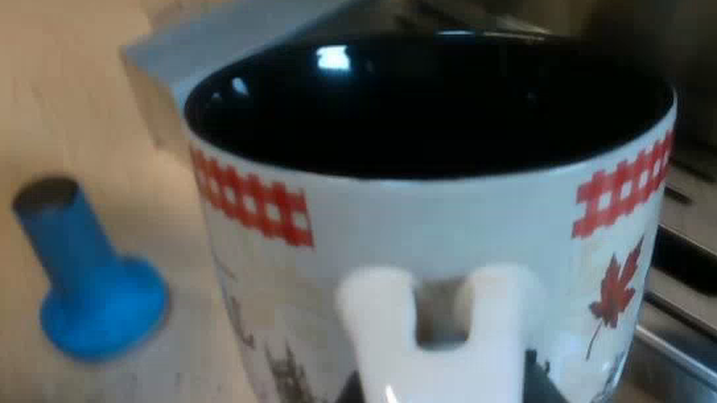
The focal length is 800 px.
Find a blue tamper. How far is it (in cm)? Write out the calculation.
Pixel: (87, 278)
Edge pixels: (14, 209), (139, 344)
Apparent size = sqrt((139 - 14)**2 + (344 - 209)**2) = 184 px
True size ~ 7.5 cm
Depth = focal length * true size / apparent size = 800 * 7.5 / 184 = 32.6 cm
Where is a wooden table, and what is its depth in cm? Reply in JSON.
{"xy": [81, 127], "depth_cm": 47.3}
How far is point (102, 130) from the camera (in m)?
0.470
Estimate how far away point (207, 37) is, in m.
0.425
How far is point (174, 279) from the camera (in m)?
0.380
